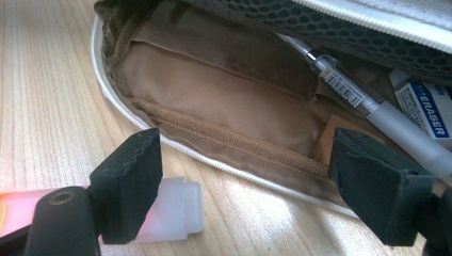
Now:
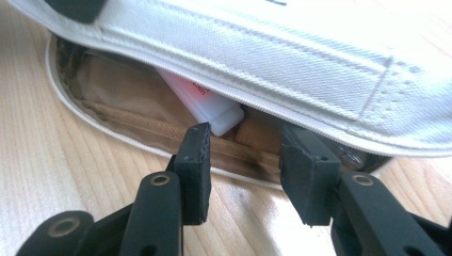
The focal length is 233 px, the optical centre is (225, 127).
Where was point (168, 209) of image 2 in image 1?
on the gripper
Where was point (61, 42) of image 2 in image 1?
[107, 26]
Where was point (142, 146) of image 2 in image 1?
[204, 159]
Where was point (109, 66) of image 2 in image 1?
[158, 57]
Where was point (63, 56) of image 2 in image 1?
[109, 43]
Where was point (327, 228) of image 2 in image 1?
out of view
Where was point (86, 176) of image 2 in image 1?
hidden
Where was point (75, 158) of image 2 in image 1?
hidden
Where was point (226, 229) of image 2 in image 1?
out of view
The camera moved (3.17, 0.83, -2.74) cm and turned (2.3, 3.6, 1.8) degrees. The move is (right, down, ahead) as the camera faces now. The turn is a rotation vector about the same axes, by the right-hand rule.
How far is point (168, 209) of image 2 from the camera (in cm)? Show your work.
Same point in image 1: it moves with the camera, so can't triangulate
Depth by eye ≈ 5.7 cm
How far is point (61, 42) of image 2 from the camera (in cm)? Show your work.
Same point in image 1: (107, 26)
Lens distortion: small
Without the rotation = (107, 26) rotated by (-2.3, -3.6, -1.8) degrees = (87, 38)
Disparity in x = 87 - 61 = 26 px
Pixels from centre = 87 - 225 = -138 px
Depth = (focal length × move right - pixels from centre × move ahead) / disparity = (233 × 3.17 - (-138) × (-2.74)) / 26 = (738.61 - 378.12) / 26 = 360.49 / 26 = 13.9 cm
